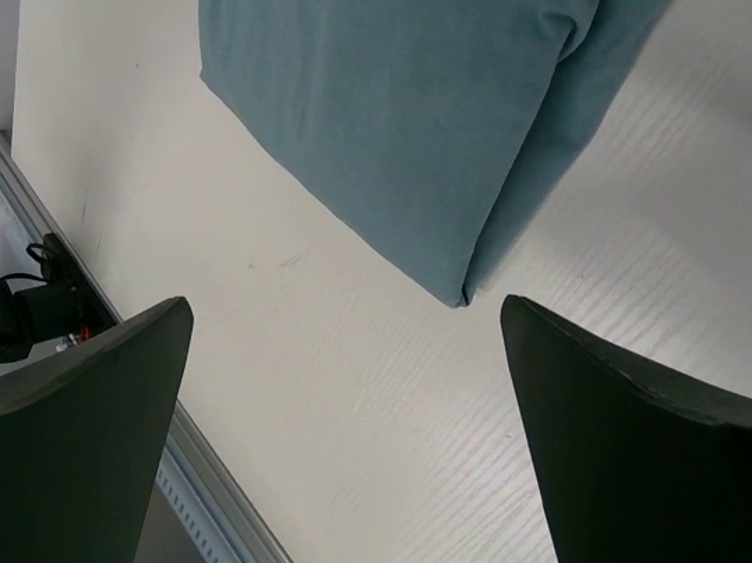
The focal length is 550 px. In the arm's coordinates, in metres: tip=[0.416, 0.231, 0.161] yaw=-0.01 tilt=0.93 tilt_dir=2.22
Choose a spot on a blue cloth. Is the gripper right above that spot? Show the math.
Blue cloth: at (385, 43)
Going straight down, the gripper lands at: (545, 236)
Offset right in the picture ≈ -0.064 m
Offset up in the picture ≈ 0.089 m
Picture right, in the arm's axes = (cos(yaw), sin(yaw)) = (cos(-0.01), sin(-0.01)) = (1.000, -0.010)
Picture up, in the arm's axes = (-sin(yaw), cos(yaw)) = (0.010, 1.000)
Move = offset right * picture right + offset up * picture up = -0.064 * (1.000, -0.010) + 0.089 * (0.010, 1.000) = (-0.063, 0.090) m
Target = tip + move = (0.416, 0.231) + (-0.063, 0.090) = (0.353, 0.321) m
Length of the move = sqrt((-0.063)^2 + 0.090^2) = 0.110 m
Lined up (within 0.02 m)? 0.110 >= 0.02, so no
